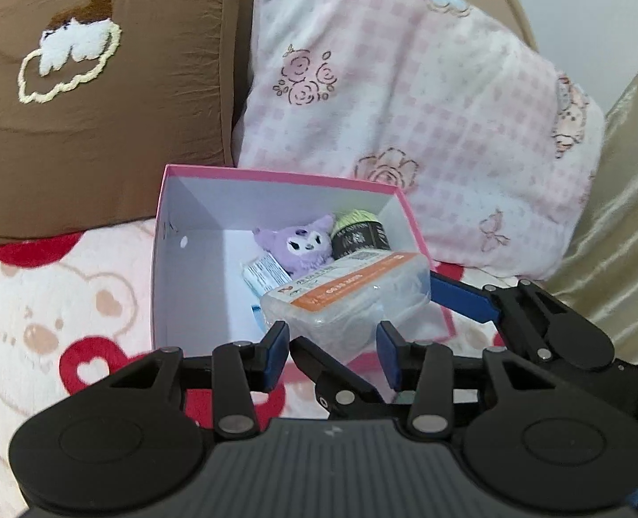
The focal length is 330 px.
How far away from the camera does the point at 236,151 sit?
0.41m

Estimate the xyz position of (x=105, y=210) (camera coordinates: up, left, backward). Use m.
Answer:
(0.056, 0.257, -0.336)

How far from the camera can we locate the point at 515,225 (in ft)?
1.56

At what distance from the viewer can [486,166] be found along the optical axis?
43.0cm

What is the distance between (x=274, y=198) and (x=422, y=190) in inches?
8.24

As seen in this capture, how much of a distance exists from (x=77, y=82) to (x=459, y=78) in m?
0.45

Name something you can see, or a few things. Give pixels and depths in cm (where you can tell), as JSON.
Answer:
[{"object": "black band", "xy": [361, 235]}, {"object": "bear-print red-and-cream blanket", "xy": [40, 323]}, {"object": "light blue-and-white packet", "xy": [263, 277], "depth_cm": 37.4}, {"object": "orange-and-white label", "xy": [342, 279], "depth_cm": 17.5}, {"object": "small purple plush toy", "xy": [301, 248], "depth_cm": 39.6}, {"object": "pink-checked rose-print pillow", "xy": [416, 111], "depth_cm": 37.5}]

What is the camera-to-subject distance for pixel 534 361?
123mm

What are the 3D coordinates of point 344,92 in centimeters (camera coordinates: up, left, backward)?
(19.3, -2.8, -34.8)

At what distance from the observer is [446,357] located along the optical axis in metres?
0.09

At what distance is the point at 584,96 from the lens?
1.237 ft

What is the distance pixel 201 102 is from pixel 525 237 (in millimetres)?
530

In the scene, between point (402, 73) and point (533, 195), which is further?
point (533, 195)

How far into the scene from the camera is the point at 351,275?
176 millimetres

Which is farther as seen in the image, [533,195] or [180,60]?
[533,195]

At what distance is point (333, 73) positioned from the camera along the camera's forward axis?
0.33 m

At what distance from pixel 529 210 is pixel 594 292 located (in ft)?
1.58

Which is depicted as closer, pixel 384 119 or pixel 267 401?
pixel 267 401
